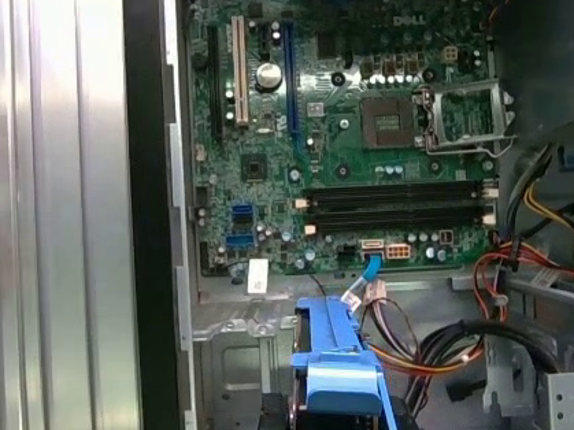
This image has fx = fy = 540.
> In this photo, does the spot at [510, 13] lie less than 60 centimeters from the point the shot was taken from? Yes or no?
Yes
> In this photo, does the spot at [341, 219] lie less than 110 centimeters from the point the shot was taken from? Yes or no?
Yes
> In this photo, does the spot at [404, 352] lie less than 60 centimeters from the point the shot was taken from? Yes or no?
Yes
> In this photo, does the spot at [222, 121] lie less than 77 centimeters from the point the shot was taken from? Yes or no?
Yes
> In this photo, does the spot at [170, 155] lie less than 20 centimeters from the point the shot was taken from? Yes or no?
No
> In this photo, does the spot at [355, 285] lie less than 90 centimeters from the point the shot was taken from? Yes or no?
Yes
